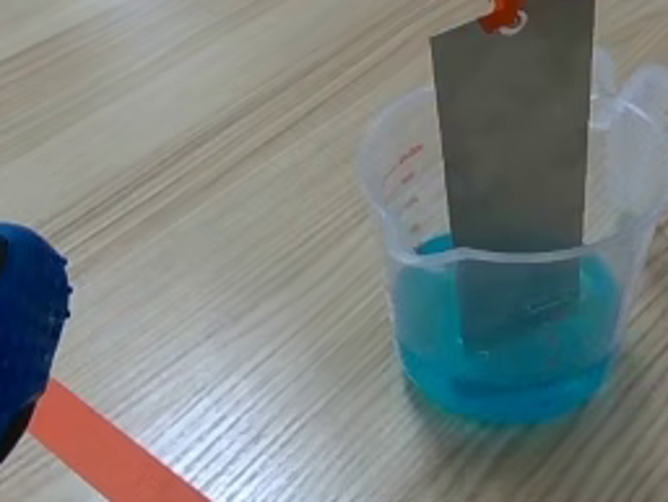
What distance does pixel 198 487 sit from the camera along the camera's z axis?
32.8cm

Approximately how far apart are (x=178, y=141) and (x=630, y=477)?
0.844 ft

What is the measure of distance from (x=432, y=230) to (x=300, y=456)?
0.090 metres

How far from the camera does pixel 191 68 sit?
521 millimetres

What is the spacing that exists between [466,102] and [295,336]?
0.141m

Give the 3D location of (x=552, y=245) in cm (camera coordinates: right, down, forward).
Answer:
(6.6, -0.2, 30.7)

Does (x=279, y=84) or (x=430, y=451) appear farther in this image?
(x=279, y=84)

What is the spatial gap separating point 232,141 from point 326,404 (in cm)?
16.4

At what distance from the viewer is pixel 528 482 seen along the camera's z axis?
31.8cm

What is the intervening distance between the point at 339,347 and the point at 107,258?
10.9 cm

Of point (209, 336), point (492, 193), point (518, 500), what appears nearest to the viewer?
point (492, 193)

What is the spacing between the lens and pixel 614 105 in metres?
0.321

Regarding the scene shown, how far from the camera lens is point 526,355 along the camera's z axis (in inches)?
12.31

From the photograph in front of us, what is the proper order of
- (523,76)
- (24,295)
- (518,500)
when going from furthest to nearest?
(518,500)
(523,76)
(24,295)

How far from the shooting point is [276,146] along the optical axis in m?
0.465

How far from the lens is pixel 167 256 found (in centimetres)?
41.5

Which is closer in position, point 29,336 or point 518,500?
point 29,336

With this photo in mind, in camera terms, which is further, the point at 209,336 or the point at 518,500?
the point at 209,336

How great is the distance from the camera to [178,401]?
0.357 metres

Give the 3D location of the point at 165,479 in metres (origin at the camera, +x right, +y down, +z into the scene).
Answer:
(-0.054, 0.073, 0.332)

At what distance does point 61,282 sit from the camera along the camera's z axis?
0.355ft

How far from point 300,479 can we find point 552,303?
9.9 cm

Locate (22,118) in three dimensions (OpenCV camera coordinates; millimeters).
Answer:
(-150, -64, 500)
